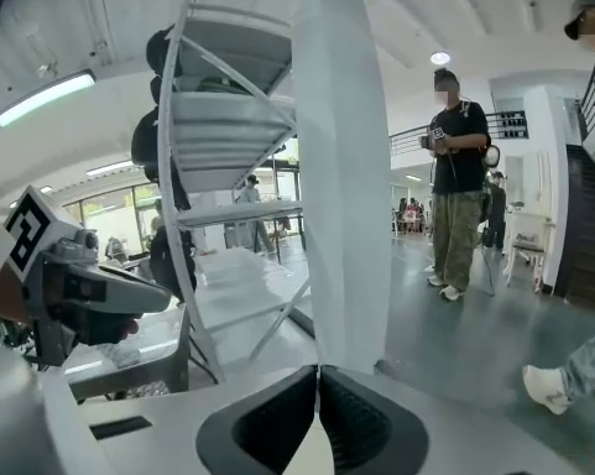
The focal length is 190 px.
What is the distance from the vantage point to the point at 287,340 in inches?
44.55

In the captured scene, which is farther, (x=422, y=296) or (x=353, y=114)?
(x=422, y=296)

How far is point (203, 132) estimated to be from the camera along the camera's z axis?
840mm

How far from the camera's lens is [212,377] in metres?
1.038

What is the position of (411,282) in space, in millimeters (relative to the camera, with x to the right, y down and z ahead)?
(1102, 411, 1564)

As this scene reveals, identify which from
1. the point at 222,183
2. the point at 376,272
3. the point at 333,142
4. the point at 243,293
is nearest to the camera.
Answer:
the point at 333,142

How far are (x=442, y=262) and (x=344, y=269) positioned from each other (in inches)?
54.94

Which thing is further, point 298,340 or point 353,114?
point 298,340

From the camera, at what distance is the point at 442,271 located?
136.4cm

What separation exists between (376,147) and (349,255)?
0.370 metres

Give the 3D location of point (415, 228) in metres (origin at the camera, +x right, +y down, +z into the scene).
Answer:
(3.847, -0.421, 5.488)

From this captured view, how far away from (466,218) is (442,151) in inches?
20.18

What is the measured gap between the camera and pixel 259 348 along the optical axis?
69.5cm

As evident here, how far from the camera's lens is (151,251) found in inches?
21.67

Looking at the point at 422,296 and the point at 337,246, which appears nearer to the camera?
the point at 337,246

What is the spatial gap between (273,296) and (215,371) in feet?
1.372

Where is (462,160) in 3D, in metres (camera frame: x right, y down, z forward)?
(1.128, -0.605, 1.012)

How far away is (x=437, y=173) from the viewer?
123.8cm

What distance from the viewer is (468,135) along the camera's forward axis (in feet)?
3.000

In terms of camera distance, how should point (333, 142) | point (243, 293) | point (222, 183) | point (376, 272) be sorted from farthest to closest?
point (222, 183), point (243, 293), point (376, 272), point (333, 142)

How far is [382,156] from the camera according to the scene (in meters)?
0.585

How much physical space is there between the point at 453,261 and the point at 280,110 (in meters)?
1.537

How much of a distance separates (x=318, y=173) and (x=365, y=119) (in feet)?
0.770
